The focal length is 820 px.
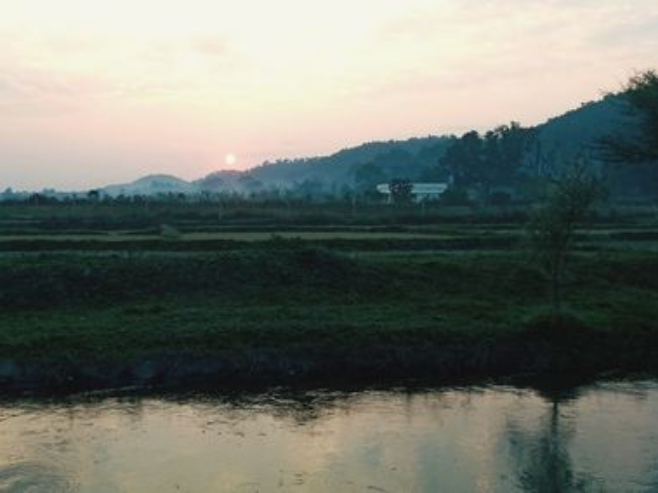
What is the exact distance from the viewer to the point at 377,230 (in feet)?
233

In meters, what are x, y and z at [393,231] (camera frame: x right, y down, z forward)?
(5.41, -1.25, 69.98)

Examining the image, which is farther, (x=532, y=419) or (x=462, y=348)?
(x=462, y=348)

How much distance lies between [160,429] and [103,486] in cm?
483

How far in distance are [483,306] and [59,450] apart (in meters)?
22.6

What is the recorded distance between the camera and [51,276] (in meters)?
37.9

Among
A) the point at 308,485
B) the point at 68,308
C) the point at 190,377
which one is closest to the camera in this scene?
the point at 308,485

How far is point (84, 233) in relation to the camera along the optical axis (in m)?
65.1

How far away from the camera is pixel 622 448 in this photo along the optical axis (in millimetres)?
22837

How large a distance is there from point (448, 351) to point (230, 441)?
1263 cm

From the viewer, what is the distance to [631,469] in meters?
21.1

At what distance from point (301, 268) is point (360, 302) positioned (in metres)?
4.39

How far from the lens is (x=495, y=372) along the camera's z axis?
106ft

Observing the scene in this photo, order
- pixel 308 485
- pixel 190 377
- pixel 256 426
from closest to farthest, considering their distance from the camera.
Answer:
pixel 308 485, pixel 256 426, pixel 190 377

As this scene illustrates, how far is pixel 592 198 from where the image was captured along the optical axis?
117 ft

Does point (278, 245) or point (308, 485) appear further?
point (278, 245)

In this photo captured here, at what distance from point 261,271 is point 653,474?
23610 millimetres

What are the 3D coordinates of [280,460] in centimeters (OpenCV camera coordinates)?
(-126, 555, 2112)

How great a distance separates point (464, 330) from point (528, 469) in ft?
44.4

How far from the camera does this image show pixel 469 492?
1917 cm

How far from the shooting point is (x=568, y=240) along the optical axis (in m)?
36.5

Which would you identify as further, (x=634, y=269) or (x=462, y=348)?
(x=634, y=269)

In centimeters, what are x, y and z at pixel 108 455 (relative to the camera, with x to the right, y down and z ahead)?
(-581, 552, 2117)
